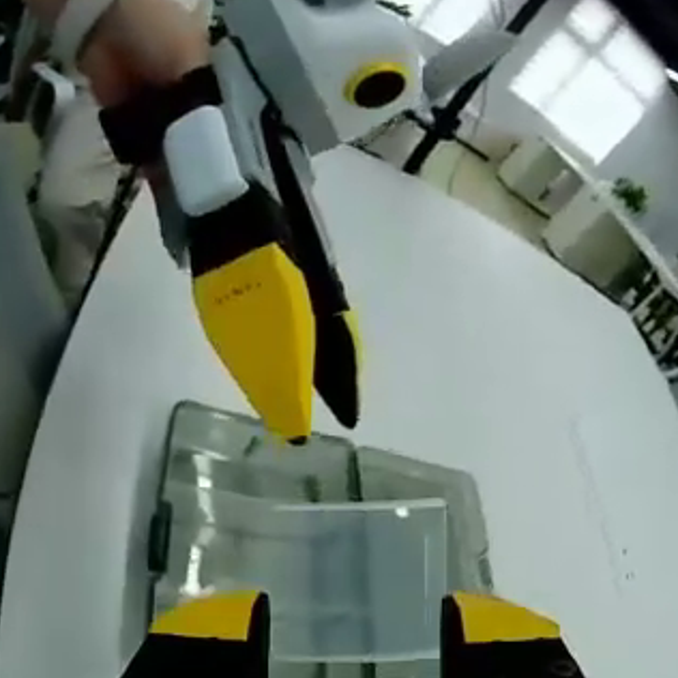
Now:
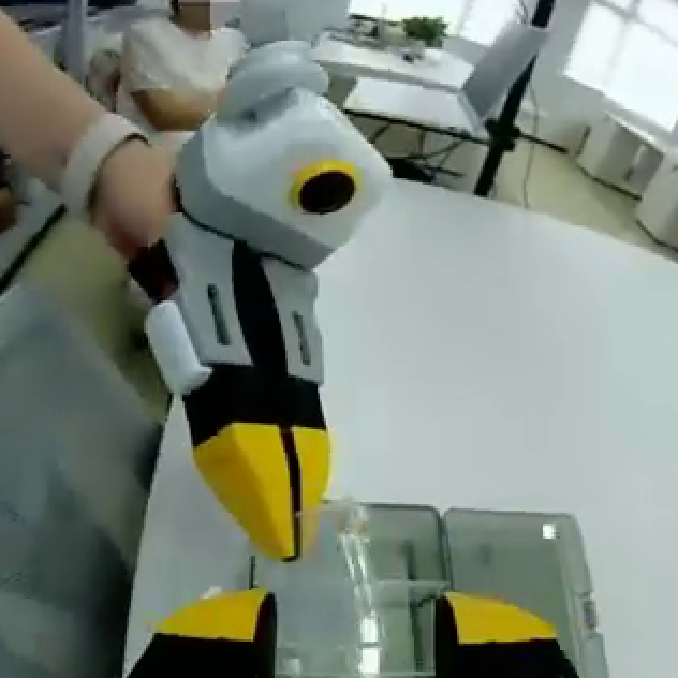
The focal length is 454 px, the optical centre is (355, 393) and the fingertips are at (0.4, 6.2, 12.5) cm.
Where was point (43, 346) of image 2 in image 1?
out of view
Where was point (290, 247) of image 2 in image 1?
[310, 128]
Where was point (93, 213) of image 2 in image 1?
[85, 49]
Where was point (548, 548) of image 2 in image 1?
[448, 501]
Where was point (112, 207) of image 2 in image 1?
[123, 37]
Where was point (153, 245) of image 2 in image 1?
[186, 74]
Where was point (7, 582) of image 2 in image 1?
out of view
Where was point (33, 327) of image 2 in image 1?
out of view
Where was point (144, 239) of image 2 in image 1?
[169, 70]
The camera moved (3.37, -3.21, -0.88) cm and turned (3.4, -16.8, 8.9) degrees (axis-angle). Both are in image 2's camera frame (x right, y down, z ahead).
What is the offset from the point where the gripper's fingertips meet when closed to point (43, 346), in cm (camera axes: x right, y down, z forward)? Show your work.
Match in image 1: out of view, so can't triangulate
Depth: about 23.0 cm
Right of the camera: about -19.1 cm
Down from the camera: about -2.9 cm
Offset = (right, down, depth) - fingertips = (-19.1, -2.9, 23.0) - (0.4, 6.2, 12.5) = (-19.5, -9.1, 10.5) cm
Would the fingertips close on that exact spot? no
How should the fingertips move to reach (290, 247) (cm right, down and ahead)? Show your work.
Match in image 1: (310, 128)
Lens distortion: too large to triangulate
Depth: about 18.8 cm
Right of the camera: about -2.8 cm
Down from the camera: about -6.3 cm
Offset = (right, down, depth) - fingertips = (-2.8, -6.3, 18.8) - (0.4, 6.2, 12.5) = (-3.2, -12.5, 6.3) cm
Would the fingertips close on that exact spot? no
